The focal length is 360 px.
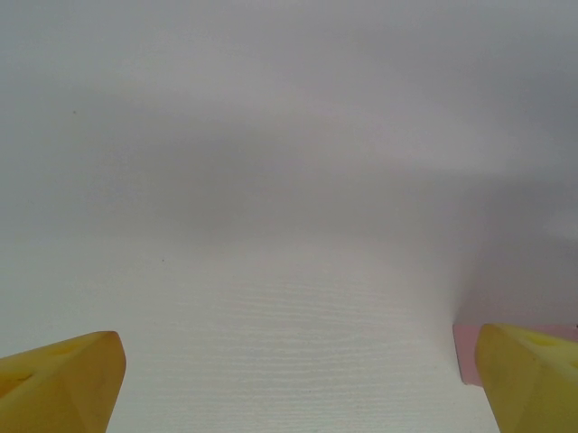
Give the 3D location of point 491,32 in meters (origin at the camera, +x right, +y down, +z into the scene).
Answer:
(0.222, -0.200, 0.379)

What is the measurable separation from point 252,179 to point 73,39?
177mm

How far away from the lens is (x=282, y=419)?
0.231m

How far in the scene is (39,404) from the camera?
0.218ft

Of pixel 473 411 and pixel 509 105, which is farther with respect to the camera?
pixel 509 105

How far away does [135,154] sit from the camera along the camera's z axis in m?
0.258

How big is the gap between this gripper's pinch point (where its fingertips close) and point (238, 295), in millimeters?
159

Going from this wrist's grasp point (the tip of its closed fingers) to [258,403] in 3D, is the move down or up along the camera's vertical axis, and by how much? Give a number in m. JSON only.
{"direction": "down", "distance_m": 0.088}

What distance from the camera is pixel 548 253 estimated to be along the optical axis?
31.5cm

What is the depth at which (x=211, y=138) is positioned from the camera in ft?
0.900

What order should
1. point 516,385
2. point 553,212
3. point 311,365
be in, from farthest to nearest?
1. point 553,212
2. point 311,365
3. point 516,385

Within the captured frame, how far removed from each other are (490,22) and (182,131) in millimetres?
354

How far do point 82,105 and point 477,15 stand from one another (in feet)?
1.317

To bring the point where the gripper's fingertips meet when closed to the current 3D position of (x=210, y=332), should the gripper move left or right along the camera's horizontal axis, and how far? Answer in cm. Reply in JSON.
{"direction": "left", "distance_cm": 5.2}

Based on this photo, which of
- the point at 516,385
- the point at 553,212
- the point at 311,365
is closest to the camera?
the point at 516,385

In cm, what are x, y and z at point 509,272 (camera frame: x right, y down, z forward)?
(19.1, 4.8, 30.0)

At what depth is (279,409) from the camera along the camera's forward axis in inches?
9.13

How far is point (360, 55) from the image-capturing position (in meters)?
0.330

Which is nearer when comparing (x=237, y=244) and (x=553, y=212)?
(x=237, y=244)

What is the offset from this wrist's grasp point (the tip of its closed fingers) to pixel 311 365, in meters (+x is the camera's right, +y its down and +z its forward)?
(0.015, 0.069, 0.151)

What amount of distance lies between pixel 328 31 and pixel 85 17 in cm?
20.6

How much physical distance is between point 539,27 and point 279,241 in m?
0.397

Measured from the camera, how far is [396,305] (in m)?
0.270

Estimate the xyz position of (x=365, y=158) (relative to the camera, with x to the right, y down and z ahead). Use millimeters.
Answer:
(67, -49, 300)

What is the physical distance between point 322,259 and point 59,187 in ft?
0.631

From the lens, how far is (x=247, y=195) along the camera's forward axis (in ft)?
0.880

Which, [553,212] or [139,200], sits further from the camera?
[553,212]
